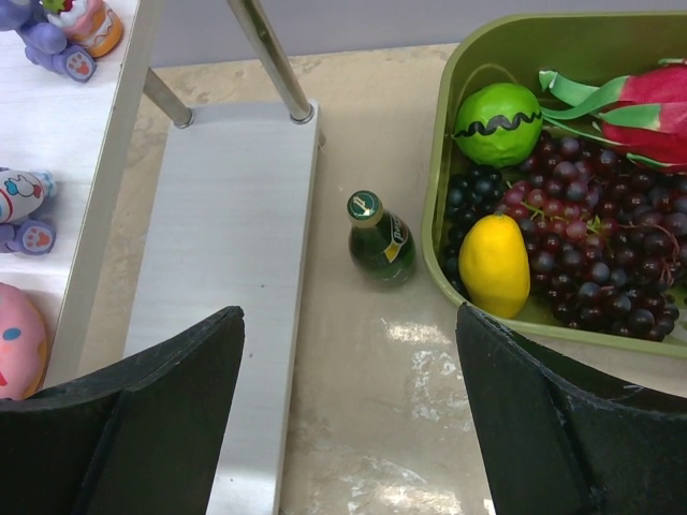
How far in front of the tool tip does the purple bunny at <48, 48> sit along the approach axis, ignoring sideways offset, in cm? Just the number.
10.3
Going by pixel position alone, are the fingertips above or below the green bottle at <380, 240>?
below
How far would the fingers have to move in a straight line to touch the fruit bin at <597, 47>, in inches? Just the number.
15.3
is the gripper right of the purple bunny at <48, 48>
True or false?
true
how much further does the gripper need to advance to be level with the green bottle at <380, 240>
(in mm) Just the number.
172
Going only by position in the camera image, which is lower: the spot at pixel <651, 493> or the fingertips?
the spot at pixel <651, 493>
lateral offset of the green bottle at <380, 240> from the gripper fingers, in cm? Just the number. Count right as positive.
2.6
